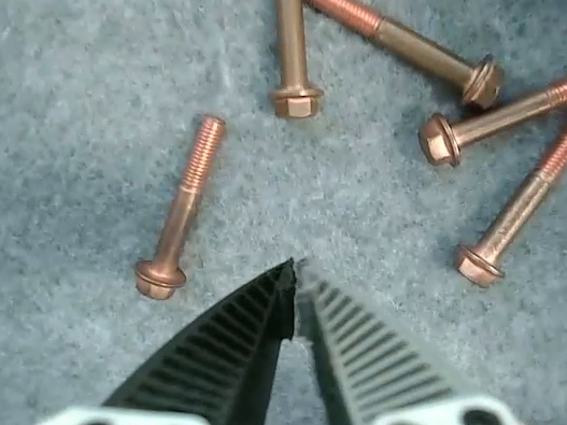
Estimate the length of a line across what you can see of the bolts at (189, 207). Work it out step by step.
Physical span ≈ 7.1 cm
Edge pixels: (150, 297), (225, 127)
Span in pixels = √((225 − 150)² + (297 − 127)²) = 186 px
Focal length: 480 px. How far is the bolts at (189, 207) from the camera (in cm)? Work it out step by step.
Depth = focal length × physical span / span in pixels = 480 × 7.1 / 186 = 18.3 cm
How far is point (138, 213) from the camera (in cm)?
19.6
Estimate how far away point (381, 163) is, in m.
0.184
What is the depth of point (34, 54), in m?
0.184
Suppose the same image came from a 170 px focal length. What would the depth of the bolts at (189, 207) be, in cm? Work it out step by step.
Depth = focal length × physical span / span in pixels = 170 × 7.1 / 186 = 6.5 cm
